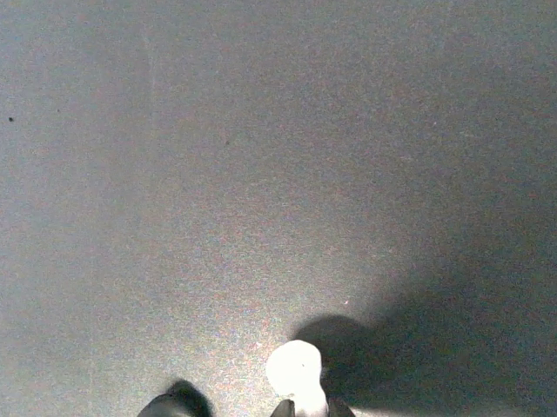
**Question:** How far off is the white earbud @ [297, 369] from whoever took this picture, in inches?
**Answer:** 4.5

**Question:** Give the depth of the spot at [89, 197] relative to the camera. Give it in inches.
**Answer:** 6.2

**Question:** Which one is more in the foreground, the spot at [101, 365] or the spot at [510, 278]?
**Answer:** spot at [510, 278]

**Question:** So which is further, the spot at [315, 176] or the spot at [74, 211]?
**Answer:** spot at [74, 211]

**Question:** What's the length of the vector from the white earbud @ [297, 369] to the spot at [74, 211], in inches?
**Answer:** 4.4

**Question:** What's the depth to the spot at [18, 173], in inches?
**Answer:** 7.0

